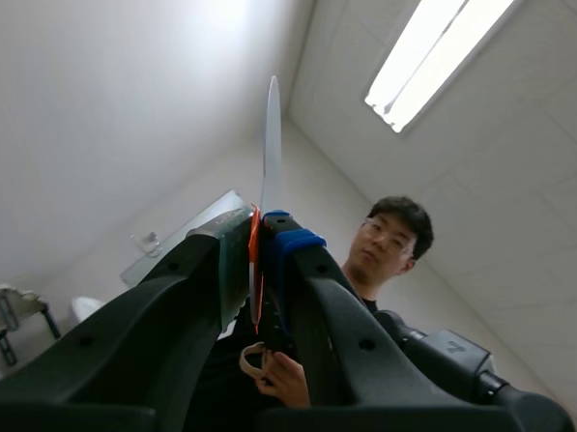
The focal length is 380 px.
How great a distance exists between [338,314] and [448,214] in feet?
7.169

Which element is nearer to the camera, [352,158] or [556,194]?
[556,194]

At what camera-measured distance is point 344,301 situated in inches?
2.99

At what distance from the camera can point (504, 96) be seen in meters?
1.391

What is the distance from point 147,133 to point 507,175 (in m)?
1.637

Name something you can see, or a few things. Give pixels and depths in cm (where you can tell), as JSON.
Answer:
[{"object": "ceiling light", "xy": [444, 42], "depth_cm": 141.7}, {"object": "thin pale strip", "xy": [271, 138]}]

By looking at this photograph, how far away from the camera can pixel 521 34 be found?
3.948 ft

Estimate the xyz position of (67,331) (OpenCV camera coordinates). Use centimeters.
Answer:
(-131.1, 68.3, 224.1)

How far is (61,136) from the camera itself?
55.90 inches

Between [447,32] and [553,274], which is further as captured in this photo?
[553,274]

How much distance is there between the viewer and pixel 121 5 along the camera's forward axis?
1.154 meters

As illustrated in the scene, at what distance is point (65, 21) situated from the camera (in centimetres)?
107.7

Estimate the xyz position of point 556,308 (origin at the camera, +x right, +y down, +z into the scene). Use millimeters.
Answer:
(1389, 483, 1913)

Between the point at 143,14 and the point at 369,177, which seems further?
the point at 369,177

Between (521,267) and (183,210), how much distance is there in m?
1.999

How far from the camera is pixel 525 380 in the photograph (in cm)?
246.7

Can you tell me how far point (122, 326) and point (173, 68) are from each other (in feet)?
5.444

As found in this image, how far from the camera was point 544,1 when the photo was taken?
1.101 meters
